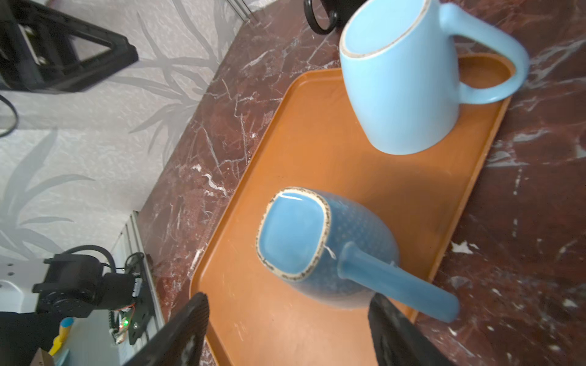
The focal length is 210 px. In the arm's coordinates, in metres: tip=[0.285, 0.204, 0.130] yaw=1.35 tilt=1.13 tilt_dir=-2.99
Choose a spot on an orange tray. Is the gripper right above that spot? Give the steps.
Orange tray: pixel (269, 325)
Going straight down, the gripper lands at: (367, 306)
Offset right in the image ~ -0.110 m
Offset up in the image ~ -0.014 m
Image right, in the arm's axes = (cos(yaw), sin(yaw)) = (cos(1.35), sin(1.35)) = (0.219, 0.976)
Image up, in the arm's axes = (-sin(yaw), cos(yaw)) = (-0.976, 0.219)
Move = offset right * image right + offset up * image up = -0.110 * (0.219, 0.976) + (-0.014) * (-0.976, 0.219) = (-0.010, -0.110) m
Target = tip + move = (0.285, 0.204) + (-0.010, -0.110) = (0.275, 0.094) m
Length of the move = sqrt((-0.010)**2 + (-0.110)**2) = 0.110 m
Lined up (within 0.02 m)? 0.110 >= 0.02, so no
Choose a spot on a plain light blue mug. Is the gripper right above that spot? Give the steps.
Plain light blue mug: pixel (326, 245)
Going straight down, the gripper lands at: (367, 306)
Offset right in the image ~ 0.017 m (as if seen from straight overhead; perspective puts the point's pixel left of the landing spot)
Offset up in the image ~ 0.024 m
Image right, in the arm's axes = (cos(yaw), sin(yaw)) = (cos(1.35), sin(1.35)) = (0.219, 0.976)
Image up, in the arm's axes = (-sin(yaw), cos(yaw)) = (-0.976, 0.219)
Move = offset right * image right + offset up * image up = 0.017 * (0.219, 0.976) + 0.024 * (-0.976, 0.219) = (-0.020, 0.022) m
Target = tip + move = (0.285, 0.204) + (-0.020, 0.022) = (0.265, 0.226) m
Length of the move = sqrt((-0.020)**2 + 0.022**2) = 0.030 m
Lined up (within 0.02 m)? 0.030 >= 0.02, so no
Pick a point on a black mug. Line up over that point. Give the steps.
Black mug: pixel (342, 13)
Going straight down, the gripper lands at: (367, 306)
Offset right in the image ~ 0.048 m (as if seen from straight overhead; perspective puts the point's pixel left of the landing spot)
Offset up in the image ~ 0.369 m
Image right, in the arm's axes = (cos(yaw), sin(yaw)) = (cos(1.35), sin(1.35)) = (0.219, 0.976)
Image up, in the arm's axes = (-sin(yaw), cos(yaw)) = (-0.976, 0.219)
Move = offset right * image right + offset up * image up = 0.048 * (0.219, 0.976) + 0.369 * (-0.976, 0.219) = (-0.350, 0.128) m
Target = tip + move = (0.285, 0.204) + (-0.350, 0.128) = (-0.065, 0.332) m
Length of the move = sqrt((-0.350)**2 + 0.128**2) = 0.373 m
Lined up to begin with (within 0.02 m)? 0.373 >= 0.02, so no
